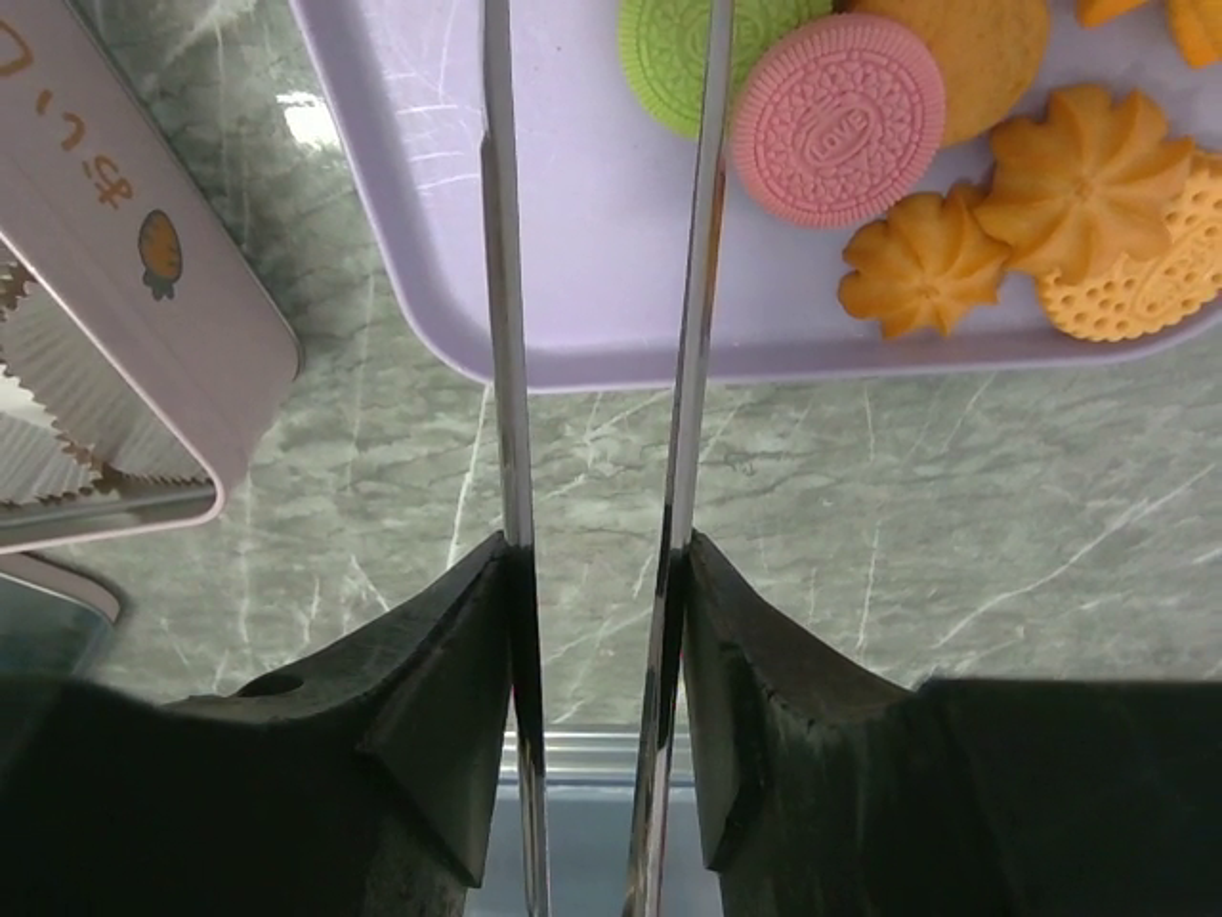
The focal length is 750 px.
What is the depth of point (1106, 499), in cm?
26.3
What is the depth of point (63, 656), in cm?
37.1
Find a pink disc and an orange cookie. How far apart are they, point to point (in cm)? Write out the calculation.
Pink disc: at (842, 106), depth ≈ 15.4 cm
Orange cookie: at (1089, 180), depth ≈ 16.0 cm
Difference across the image ≈ 5.7 cm
Depth difference = 16.0 - 15.4 = 0.6 cm
Distance = sqrt(difference across the image^2 + depth difference^2) = sqrt(5.7^2 + 0.6^2) = 5.7 cm
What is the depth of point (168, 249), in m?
0.180
